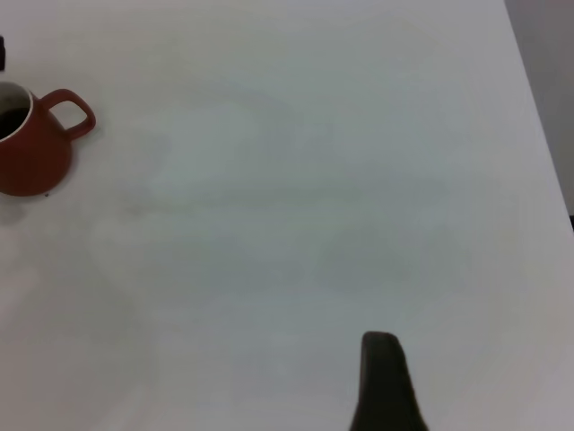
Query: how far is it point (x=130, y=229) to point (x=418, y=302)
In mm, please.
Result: 289
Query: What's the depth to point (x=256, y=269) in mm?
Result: 524
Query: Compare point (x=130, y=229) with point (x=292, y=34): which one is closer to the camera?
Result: point (x=130, y=229)
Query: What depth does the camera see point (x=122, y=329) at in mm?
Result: 499
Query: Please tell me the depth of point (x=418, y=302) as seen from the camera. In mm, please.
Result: 503
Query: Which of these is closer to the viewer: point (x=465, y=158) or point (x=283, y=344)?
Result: point (x=283, y=344)
